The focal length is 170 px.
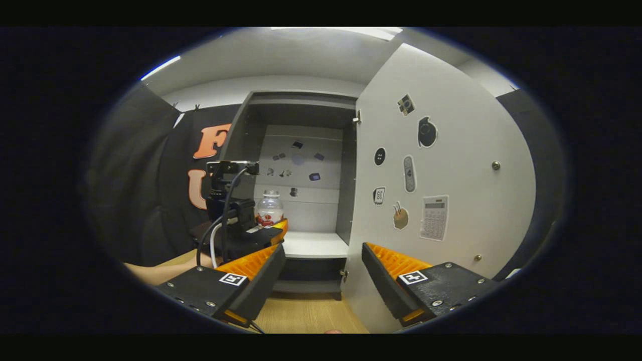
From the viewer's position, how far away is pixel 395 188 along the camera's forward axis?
0.218 meters

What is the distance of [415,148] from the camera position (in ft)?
0.566

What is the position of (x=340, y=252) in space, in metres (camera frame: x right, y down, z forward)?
(0.055, 0.226, 0.429)

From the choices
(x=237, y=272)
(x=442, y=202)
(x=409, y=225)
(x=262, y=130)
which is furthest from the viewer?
(x=262, y=130)

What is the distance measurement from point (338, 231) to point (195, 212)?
81.1 cm

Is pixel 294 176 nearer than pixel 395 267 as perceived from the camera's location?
No

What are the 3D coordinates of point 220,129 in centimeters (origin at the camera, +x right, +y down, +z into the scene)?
(-61.0, -37.5, 76.5)

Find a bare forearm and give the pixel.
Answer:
(160, 273)

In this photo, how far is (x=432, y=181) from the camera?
0.142 m

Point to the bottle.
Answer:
(270, 210)

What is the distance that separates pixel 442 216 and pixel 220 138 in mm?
1020

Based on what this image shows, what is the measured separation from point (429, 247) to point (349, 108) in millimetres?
499

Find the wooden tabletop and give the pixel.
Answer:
(306, 316)

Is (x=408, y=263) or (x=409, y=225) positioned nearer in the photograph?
(x=408, y=263)

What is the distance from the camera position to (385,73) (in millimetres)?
233

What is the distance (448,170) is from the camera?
4.66 inches

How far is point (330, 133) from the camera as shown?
0.730 m

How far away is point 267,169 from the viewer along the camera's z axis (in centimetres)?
67.3

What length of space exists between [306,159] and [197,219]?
752 mm

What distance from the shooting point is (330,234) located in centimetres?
64.1
